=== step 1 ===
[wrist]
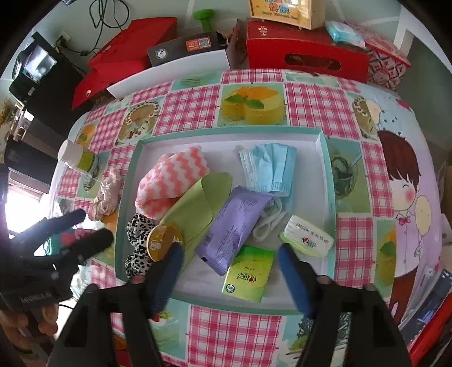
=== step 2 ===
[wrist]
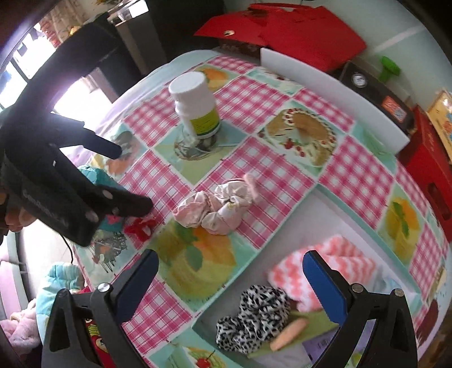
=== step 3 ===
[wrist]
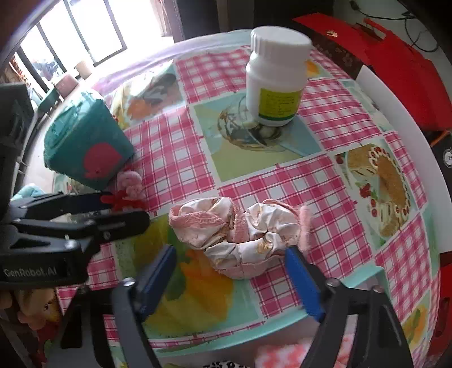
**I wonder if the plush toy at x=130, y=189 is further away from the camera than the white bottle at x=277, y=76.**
Yes

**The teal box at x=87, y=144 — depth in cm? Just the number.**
10.7

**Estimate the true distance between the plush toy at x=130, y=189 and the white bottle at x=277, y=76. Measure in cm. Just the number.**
15.7

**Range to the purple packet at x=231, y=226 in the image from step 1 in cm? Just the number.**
19.1

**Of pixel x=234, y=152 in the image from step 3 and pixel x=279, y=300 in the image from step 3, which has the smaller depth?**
pixel x=279, y=300 in the image from step 3

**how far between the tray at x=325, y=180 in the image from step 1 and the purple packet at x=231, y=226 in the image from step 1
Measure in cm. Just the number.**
13.2

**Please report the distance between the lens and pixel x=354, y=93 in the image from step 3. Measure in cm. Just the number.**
18.8

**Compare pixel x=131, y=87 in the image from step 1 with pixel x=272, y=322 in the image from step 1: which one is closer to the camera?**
pixel x=272, y=322 in the image from step 1

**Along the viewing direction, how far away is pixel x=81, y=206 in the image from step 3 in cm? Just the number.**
12.1

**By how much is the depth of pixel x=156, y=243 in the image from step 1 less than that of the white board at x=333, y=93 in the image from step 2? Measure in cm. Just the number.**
8.7

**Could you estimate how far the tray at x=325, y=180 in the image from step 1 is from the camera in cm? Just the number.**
19.9

